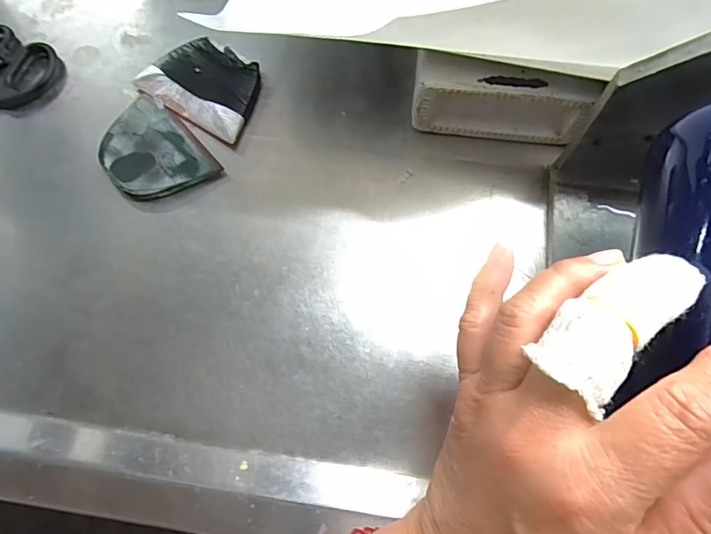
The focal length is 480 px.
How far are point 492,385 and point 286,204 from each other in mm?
187

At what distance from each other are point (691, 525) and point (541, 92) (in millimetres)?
221

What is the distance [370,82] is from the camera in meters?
0.338

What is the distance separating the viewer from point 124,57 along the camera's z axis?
357mm

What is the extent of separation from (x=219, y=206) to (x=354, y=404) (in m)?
0.153

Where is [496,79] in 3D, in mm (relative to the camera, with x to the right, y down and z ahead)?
(82, -109, 281)

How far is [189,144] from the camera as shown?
0.324 meters

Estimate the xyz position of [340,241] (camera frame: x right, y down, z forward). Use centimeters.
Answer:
(-1.0, -1.6, 30.4)

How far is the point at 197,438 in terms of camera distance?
0.275 metres

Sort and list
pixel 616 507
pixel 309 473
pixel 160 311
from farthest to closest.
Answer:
pixel 160 311
pixel 309 473
pixel 616 507

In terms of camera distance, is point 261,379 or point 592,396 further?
point 261,379

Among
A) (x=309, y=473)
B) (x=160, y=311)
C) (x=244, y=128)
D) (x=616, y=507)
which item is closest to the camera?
(x=616, y=507)

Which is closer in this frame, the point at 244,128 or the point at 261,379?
the point at 261,379

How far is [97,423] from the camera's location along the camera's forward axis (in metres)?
0.278

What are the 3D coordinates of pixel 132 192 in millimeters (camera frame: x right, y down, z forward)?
(-144, -48, 311)

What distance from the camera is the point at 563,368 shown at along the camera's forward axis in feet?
0.492

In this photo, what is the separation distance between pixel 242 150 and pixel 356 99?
0.285 feet

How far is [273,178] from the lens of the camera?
1.053 feet

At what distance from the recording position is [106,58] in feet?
1.171

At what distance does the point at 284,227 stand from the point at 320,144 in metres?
0.064

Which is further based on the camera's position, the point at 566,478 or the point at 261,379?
the point at 261,379

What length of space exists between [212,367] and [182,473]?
59 mm

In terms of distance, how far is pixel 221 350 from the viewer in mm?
291
